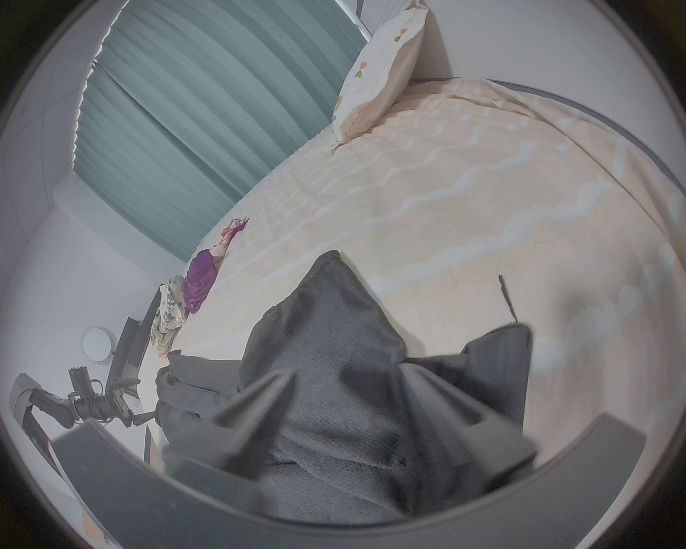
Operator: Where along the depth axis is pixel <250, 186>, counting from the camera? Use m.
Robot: The camera is separated from pixel <250, 186> by 1.449 metres.
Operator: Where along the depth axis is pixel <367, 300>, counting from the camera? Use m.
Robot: The camera is separated from pixel <367, 300> by 0.132 metres.
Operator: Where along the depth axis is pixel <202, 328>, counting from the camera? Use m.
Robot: The camera is separated from pixel <202, 328> by 0.329 metres.
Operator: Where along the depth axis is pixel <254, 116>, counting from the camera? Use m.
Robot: The camera is separated from pixel <254, 116> by 1.005 metres.
